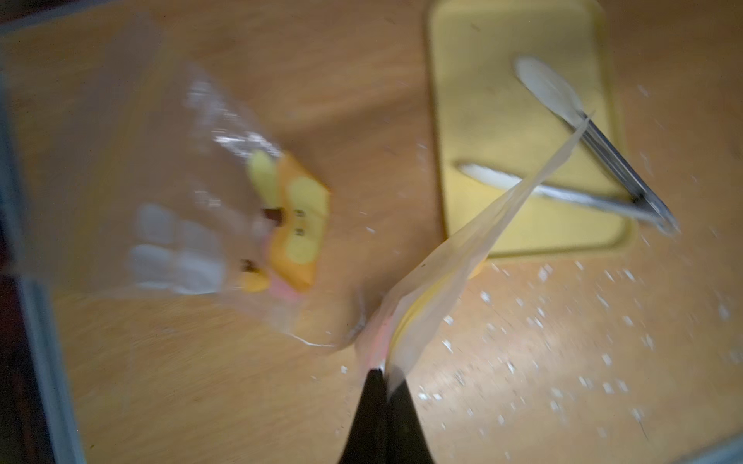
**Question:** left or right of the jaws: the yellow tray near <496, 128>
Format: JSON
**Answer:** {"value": "right"}

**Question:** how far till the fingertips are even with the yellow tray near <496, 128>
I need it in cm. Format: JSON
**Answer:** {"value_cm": 27.8}

